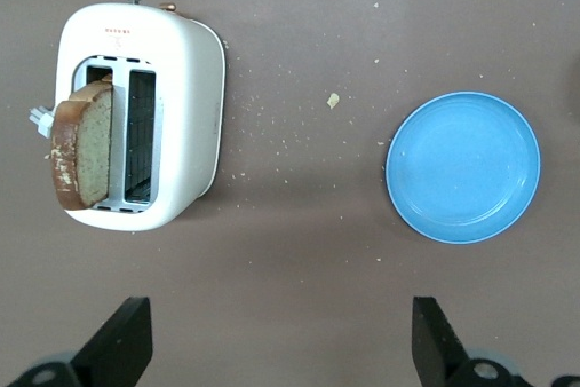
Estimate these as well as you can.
1. With respect to the picture, does the blue plate near 463,159 head down or up to reach the toaster?
Up
2. From the camera's view, to reach the blue plate near 463,159, which way must the toaster travel horizontally?
Right
3. Compared with 440 millimeters, is the blue plate near 463,159 narrower?
Yep
